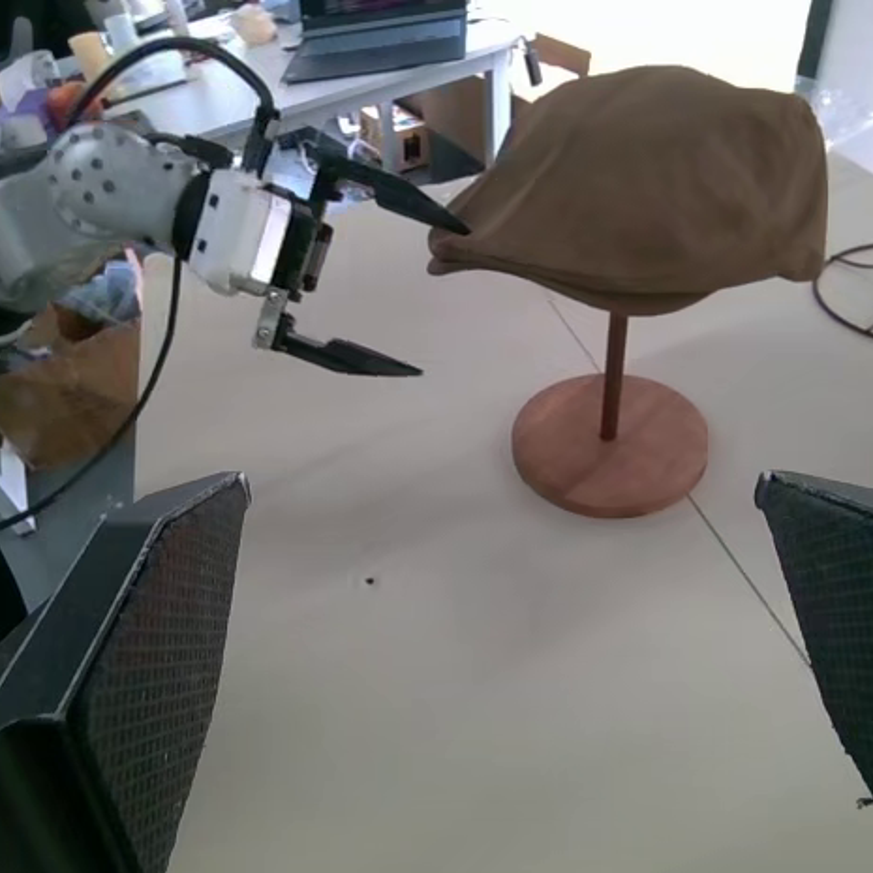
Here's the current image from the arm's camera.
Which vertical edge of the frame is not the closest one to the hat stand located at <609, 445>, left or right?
Left
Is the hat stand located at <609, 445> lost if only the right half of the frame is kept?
No
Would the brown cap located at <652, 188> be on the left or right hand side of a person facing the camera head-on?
Left
